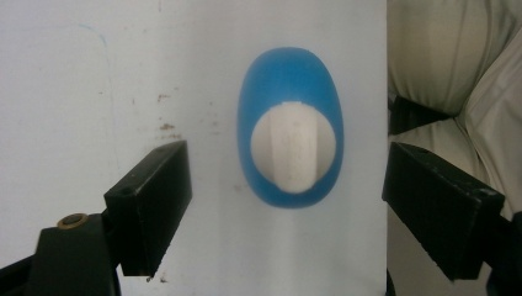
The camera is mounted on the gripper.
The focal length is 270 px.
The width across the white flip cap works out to 1.3 inches.
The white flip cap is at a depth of 3.8 inches.
